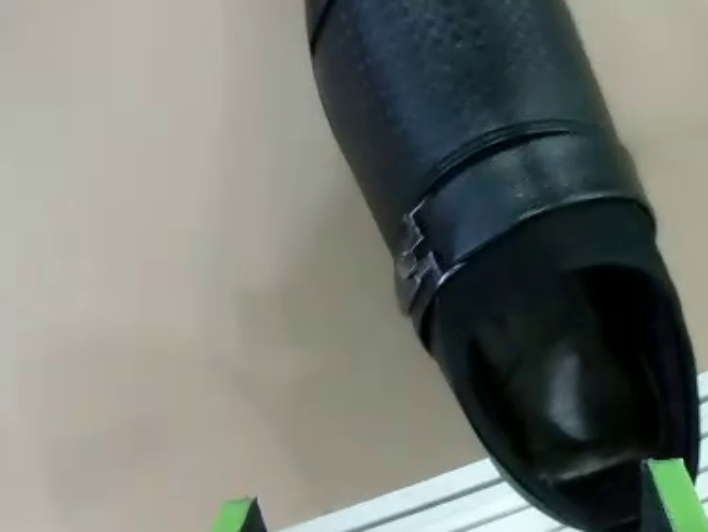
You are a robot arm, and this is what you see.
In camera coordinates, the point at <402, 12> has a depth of 19.4 centimetres.
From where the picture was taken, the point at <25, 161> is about 26.0 centimetres away.
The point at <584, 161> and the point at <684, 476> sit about 8.9 centimetres from each other.
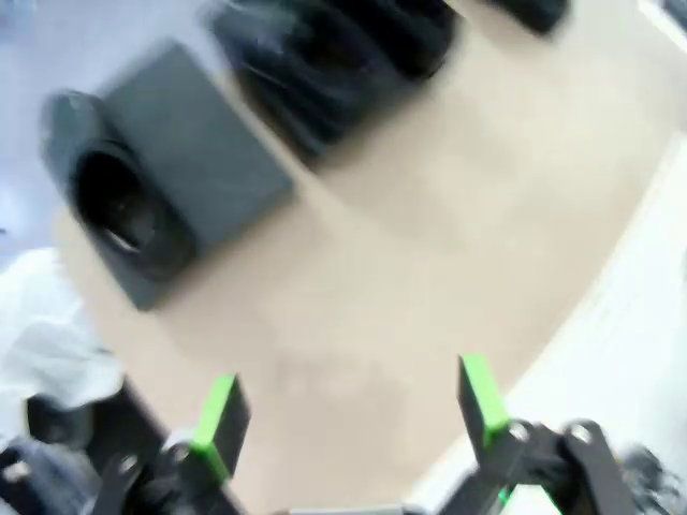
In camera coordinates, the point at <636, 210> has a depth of 45.3 centimetres.
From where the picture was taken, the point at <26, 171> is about 65.2 centimetres away.
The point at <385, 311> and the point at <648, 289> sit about 53.4 centimetres from each other.
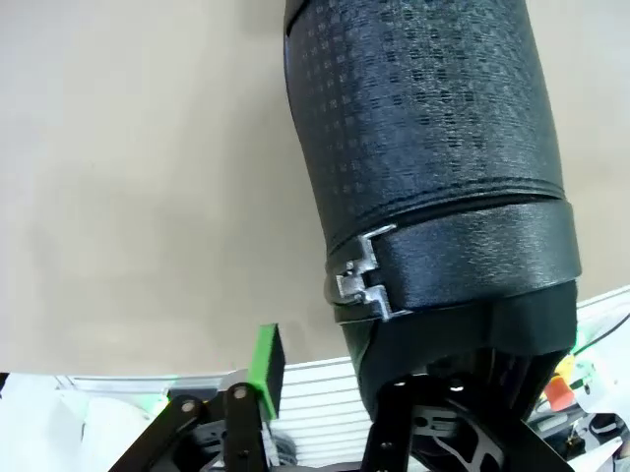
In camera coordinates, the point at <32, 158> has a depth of 13.7 centimetres.
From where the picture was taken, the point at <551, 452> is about 6.6 centimetres away.
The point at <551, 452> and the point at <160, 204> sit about 17.7 centimetres from each other.
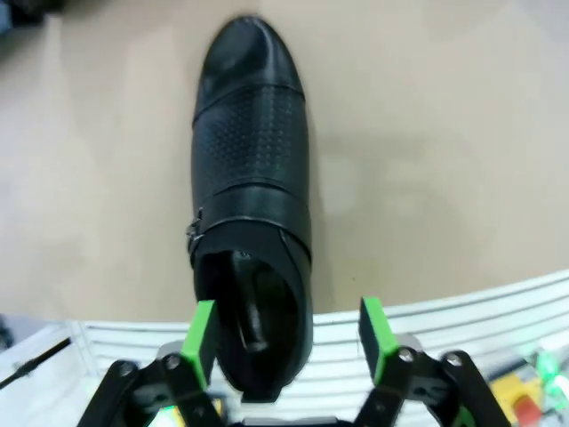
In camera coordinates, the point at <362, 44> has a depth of 22.3 centimetres.
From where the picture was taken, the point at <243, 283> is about 18.3 centimetres away.
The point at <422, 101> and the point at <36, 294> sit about 48.5 centimetres from each other.
